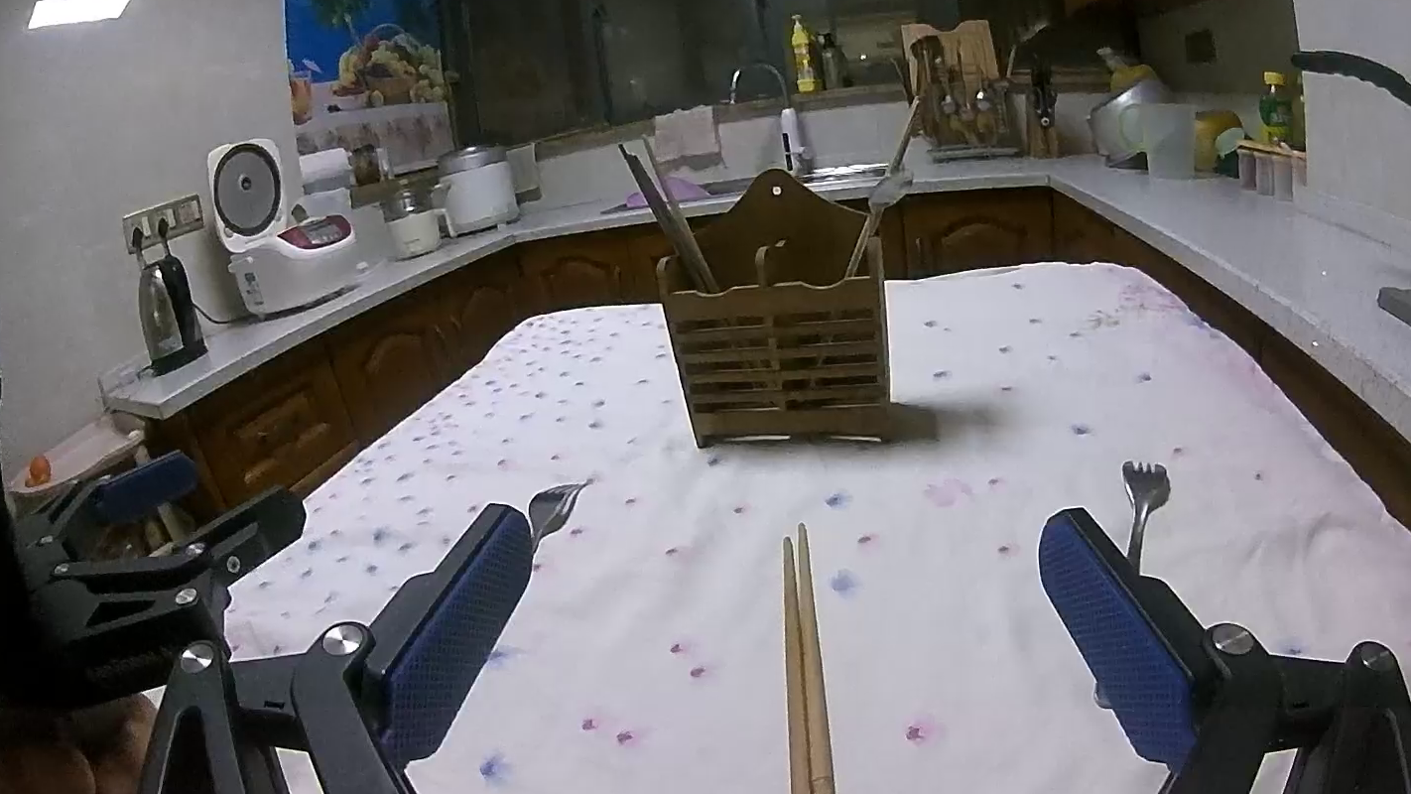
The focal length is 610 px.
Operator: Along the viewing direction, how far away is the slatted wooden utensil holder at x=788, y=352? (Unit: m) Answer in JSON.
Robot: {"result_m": 0.404}
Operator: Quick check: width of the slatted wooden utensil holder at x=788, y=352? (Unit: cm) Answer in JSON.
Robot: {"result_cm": 14.5}
